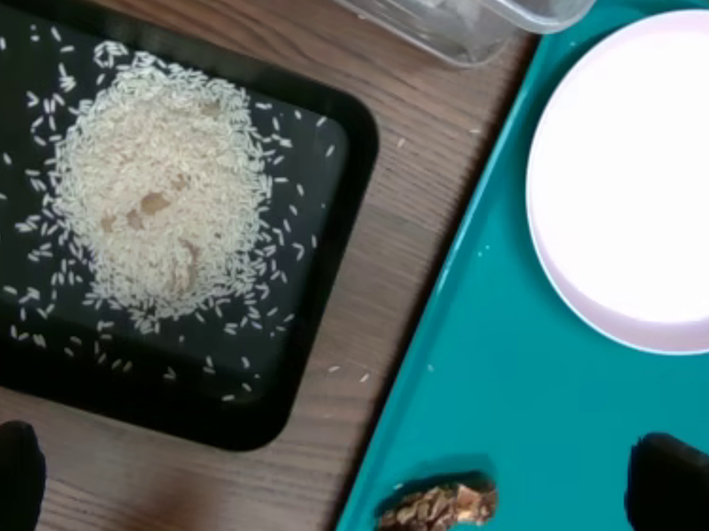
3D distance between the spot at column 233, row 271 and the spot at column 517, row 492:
21 centimetres
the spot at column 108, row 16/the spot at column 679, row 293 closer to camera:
the spot at column 108, row 16
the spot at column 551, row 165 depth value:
34 centimetres
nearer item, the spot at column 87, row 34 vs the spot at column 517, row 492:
the spot at column 87, row 34
